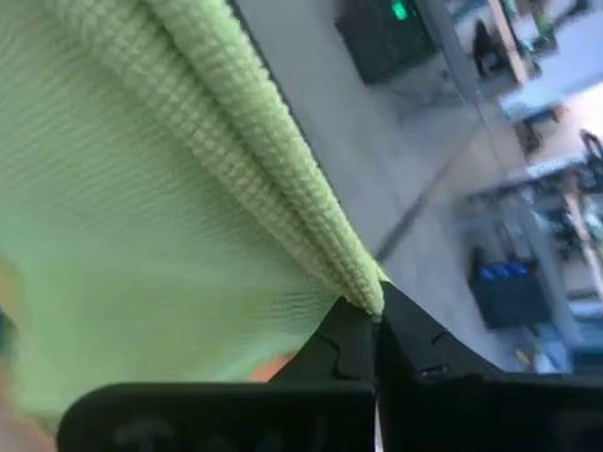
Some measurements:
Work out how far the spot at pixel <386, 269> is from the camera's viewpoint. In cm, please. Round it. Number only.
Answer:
216
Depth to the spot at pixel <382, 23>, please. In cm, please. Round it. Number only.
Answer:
238
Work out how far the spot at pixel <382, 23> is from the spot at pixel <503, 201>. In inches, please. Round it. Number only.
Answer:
71
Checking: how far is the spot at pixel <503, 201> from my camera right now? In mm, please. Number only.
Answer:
3269
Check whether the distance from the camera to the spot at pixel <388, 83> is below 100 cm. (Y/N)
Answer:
N
